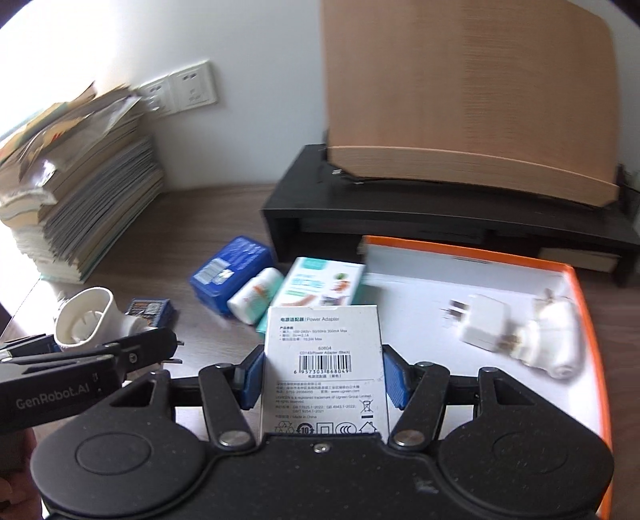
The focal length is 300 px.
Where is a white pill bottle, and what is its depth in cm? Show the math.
Pixel: (254, 296)
Edges: (236, 318), (281, 273)
Size in pixels = √((281 - 236)² + (318 - 273)²) = 64 px
Actual size ≈ 6.4 cm
Distance from the camera = focal length × actual size / size in pixels = 300 × 6.4 / 64 = 30.0 cm
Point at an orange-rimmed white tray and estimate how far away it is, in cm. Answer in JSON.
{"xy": [575, 287], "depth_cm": 21.4}
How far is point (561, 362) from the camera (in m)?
0.178
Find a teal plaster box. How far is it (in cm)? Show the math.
Pixel: (320, 286)
Edges: (283, 281), (360, 281)
Size in pixels = 360 - 283 = 77 px
Actual size ≈ 7.4 cm
Distance from the camera = focal length × actual size / size in pixels = 300 × 7.4 / 77 = 28.8 cm
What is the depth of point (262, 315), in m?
0.295
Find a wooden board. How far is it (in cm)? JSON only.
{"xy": [472, 92], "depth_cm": 24.6}
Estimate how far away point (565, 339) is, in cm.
18.0
